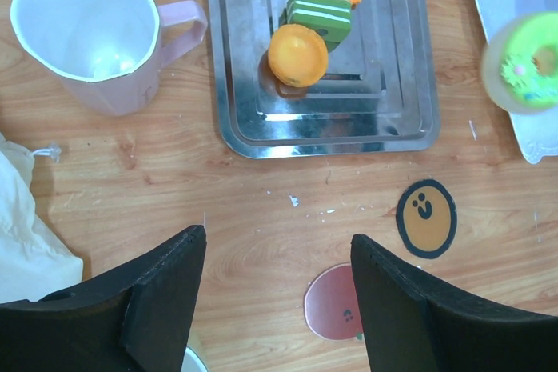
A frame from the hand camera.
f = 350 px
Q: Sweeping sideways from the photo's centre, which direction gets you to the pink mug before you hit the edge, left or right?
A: left
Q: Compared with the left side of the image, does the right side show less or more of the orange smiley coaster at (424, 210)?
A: more
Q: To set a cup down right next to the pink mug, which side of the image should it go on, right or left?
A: left
